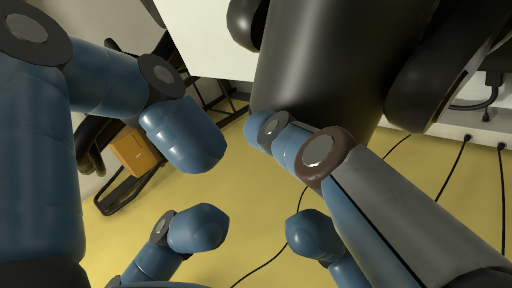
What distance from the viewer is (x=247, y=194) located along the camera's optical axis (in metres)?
1.258

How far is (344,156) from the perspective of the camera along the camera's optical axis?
0.093 meters

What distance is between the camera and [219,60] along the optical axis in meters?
0.579

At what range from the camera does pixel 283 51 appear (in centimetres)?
15.5

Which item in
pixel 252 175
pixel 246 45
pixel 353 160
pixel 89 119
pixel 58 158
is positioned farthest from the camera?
pixel 252 175

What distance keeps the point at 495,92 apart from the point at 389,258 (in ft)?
0.906

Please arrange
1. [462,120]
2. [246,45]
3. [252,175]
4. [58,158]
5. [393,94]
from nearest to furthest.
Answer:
[58,158] < [393,94] < [246,45] < [462,120] < [252,175]

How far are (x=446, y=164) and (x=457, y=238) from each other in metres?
1.138

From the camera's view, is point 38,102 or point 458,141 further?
point 458,141

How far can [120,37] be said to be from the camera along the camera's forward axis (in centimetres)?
163.8

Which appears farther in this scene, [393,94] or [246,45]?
[246,45]

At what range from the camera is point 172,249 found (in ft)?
0.513

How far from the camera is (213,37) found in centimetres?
54.6

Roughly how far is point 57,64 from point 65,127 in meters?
0.018

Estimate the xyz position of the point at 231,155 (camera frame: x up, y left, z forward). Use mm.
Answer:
(-56, 120, 1531)

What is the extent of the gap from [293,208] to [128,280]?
99.4 cm

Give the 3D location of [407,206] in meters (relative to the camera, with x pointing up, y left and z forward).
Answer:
(-0.013, -0.033, 0.067)

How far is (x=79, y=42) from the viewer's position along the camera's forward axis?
86mm

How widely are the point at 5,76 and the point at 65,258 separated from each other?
0.129 feet

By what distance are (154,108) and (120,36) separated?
1.763m

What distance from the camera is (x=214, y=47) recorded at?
1.849 feet

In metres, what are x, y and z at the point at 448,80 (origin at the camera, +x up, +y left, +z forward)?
(0.027, -0.081, 0.131)

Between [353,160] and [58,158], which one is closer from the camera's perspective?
[58,158]
